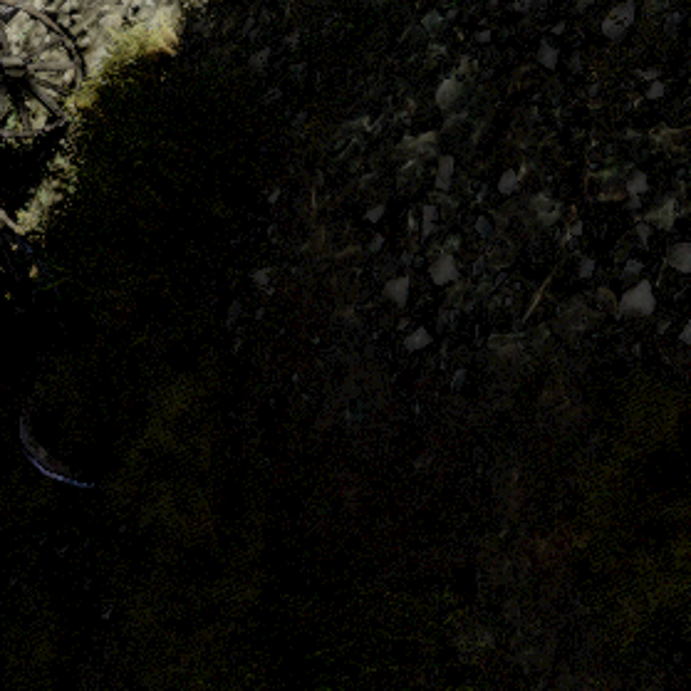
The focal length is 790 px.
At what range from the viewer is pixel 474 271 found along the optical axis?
3713 millimetres

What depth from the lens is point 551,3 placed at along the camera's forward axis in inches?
151

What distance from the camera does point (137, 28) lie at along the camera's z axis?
737 cm

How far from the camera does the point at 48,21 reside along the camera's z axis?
24.5ft

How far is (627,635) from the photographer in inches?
109

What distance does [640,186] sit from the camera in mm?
3182

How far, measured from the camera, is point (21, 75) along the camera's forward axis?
732 cm
